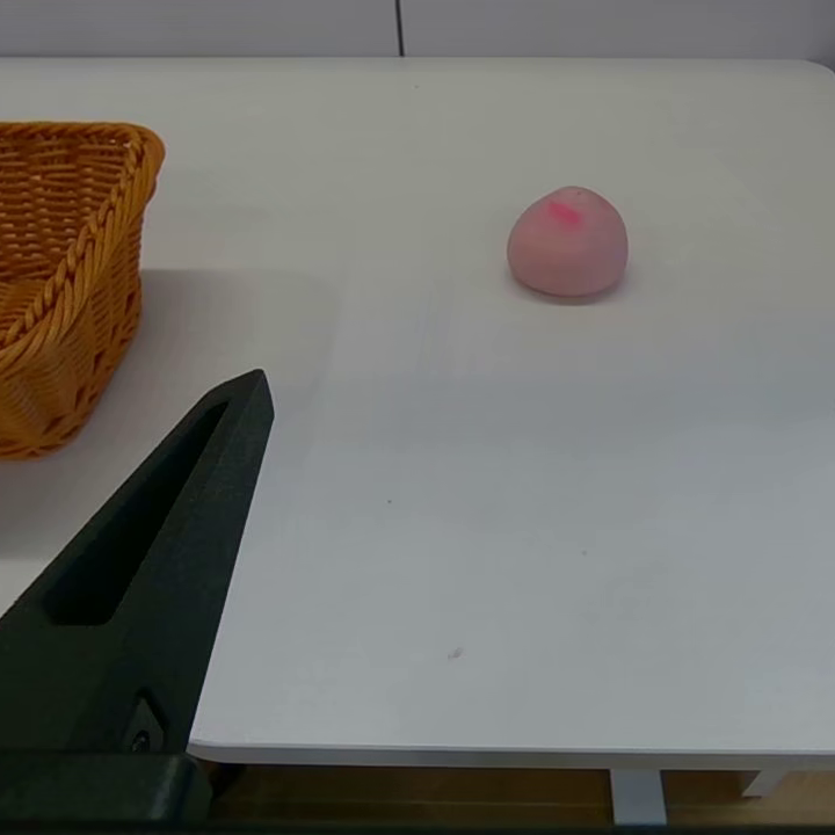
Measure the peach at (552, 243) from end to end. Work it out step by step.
True size ≈ 6.3 cm
Edges: (507, 243), (629, 243)
Size in the image = 629 - 507 = 122 px
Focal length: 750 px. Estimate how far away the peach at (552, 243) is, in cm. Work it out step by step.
Depth = focal length × true size / size in the image = 750 × 6.3 / 122 = 38.7 cm
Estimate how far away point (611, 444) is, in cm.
32.5
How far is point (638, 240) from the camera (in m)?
0.434
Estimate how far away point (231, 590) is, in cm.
27.7
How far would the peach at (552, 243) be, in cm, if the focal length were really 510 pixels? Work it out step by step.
Depth = focal length × true size / size in the image = 510 × 6.3 / 122 = 26.3 cm
